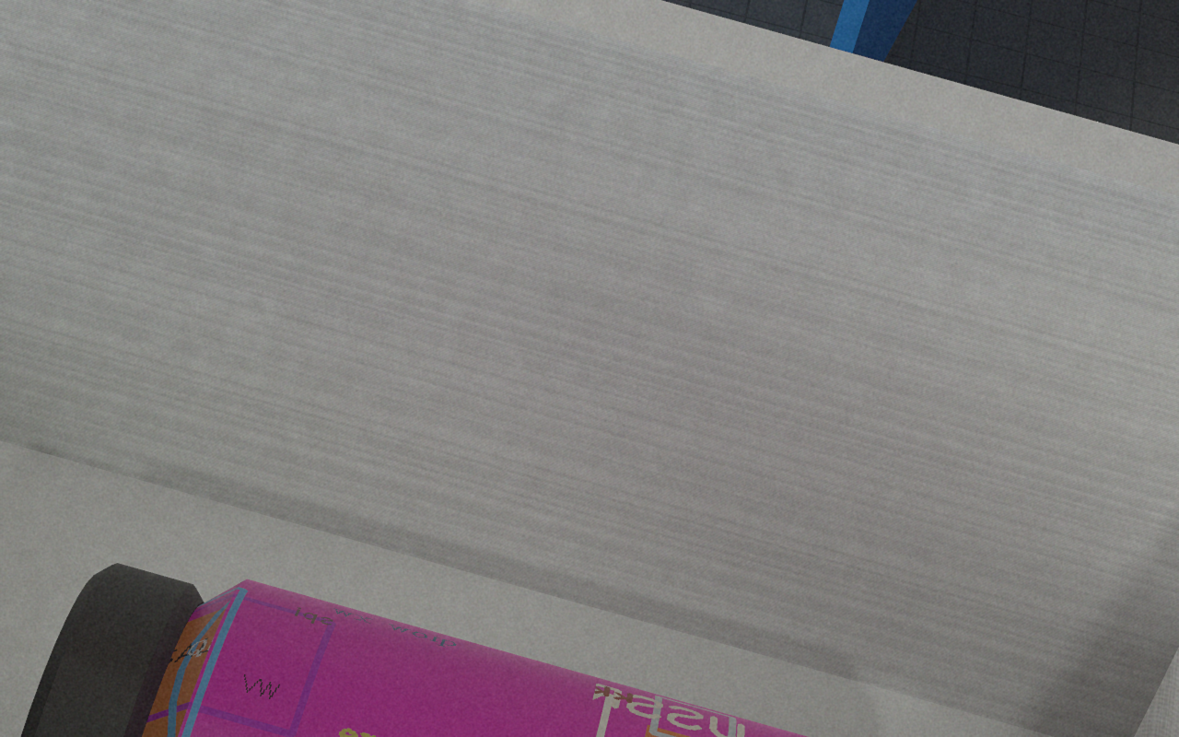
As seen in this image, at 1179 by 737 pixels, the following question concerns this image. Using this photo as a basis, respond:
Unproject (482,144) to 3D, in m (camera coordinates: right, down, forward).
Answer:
(-0.016, -0.032, 0.476)

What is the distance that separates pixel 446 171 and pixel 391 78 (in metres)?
0.018

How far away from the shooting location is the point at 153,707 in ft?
1.417

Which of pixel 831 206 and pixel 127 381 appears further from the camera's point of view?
pixel 127 381

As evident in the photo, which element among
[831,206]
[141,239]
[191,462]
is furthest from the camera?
[191,462]

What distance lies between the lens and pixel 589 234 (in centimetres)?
48.4

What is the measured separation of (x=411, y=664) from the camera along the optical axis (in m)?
0.441

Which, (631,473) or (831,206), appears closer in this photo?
(831,206)

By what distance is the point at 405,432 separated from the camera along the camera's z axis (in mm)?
521

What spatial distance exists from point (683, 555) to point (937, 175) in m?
0.093

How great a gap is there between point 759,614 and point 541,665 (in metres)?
0.088

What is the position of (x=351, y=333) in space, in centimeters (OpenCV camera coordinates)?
(-3.7, -0.5, 50.8)

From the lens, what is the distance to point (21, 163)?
1.632 ft

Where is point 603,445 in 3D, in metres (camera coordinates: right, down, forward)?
(0.002, 0.012, 0.514)

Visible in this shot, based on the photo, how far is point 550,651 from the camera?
20.96 inches

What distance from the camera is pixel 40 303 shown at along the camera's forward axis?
1.698 feet

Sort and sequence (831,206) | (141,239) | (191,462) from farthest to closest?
(191,462)
(141,239)
(831,206)

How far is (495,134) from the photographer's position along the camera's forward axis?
0.475m

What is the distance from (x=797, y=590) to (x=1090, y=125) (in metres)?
0.102

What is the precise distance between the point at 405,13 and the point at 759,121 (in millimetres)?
52

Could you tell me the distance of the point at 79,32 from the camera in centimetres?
47.7

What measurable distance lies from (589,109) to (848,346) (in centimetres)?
5.6
